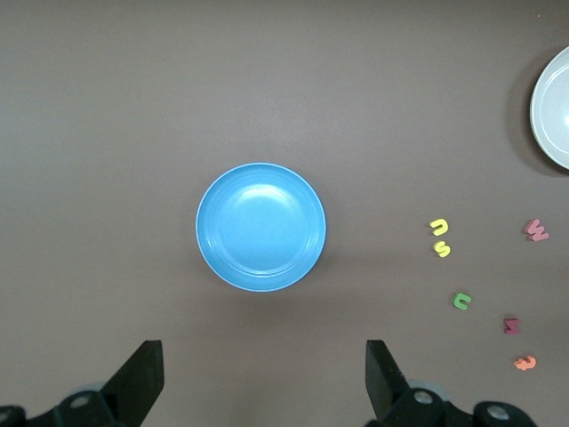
the blue plate at x=261, y=220 distance along gripper axis (inches) = 15.0
left or right the blue plate at x=261, y=220 = left
